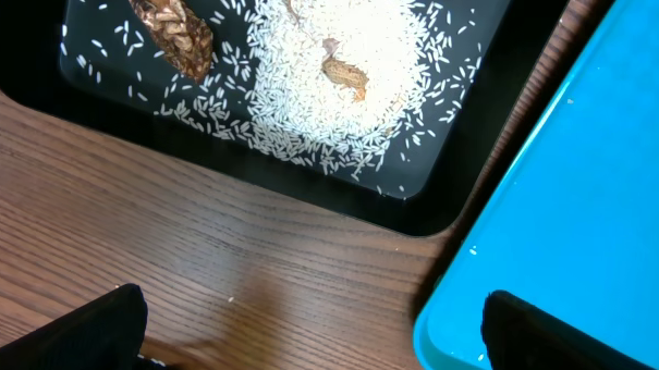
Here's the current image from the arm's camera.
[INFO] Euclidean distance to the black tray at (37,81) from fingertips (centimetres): 21
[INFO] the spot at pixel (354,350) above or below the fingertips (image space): below
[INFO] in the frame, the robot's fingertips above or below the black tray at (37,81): below
